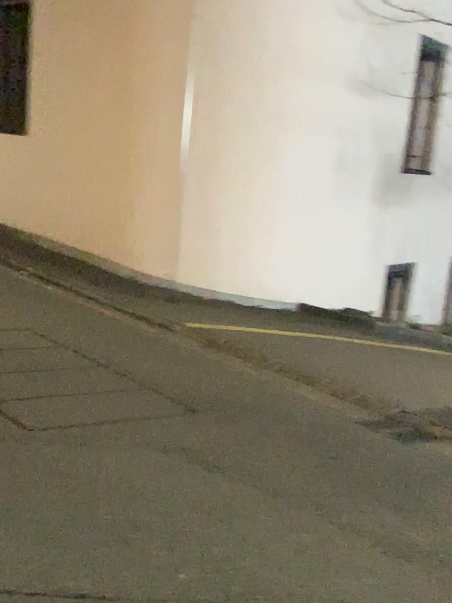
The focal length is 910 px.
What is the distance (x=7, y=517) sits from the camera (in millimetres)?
3725

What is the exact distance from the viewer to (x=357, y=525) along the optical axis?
4.13 meters

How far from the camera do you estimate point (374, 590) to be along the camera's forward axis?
3520 mm

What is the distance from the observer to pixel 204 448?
490 centimetres

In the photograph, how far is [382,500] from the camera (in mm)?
4508
